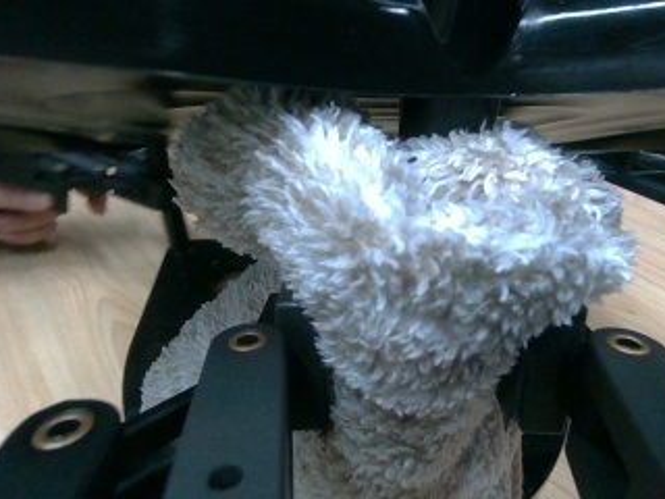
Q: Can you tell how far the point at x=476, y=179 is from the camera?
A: The scene depth at the point at x=476, y=179 is 6.2 cm.
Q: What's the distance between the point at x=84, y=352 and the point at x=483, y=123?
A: Taking depth into account, the point at x=84, y=352 and the point at x=483, y=123 are 29.9 cm apart.
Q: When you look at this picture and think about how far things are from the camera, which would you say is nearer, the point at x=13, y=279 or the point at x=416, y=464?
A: Between the point at x=13, y=279 and the point at x=416, y=464, the one more in the foreground is the point at x=416, y=464.
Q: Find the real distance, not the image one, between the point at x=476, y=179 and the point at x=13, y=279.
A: Between the point at x=476, y=179 and the point at x=13, y=279, the distance is 38.3 cm.
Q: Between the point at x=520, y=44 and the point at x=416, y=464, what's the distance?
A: The distance of the point at x=520, y=44 from the point at x=416, y=464 is about 6.7 cm.
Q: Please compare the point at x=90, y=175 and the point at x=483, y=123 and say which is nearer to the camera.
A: Of the two, the point at x=90, y=175 and the point at x=483, y=123, the one nearest the camera is the point at x=483, y=123.
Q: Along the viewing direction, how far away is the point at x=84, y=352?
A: The scene depth at the point at x=84, y=352 is 29.3 cm.
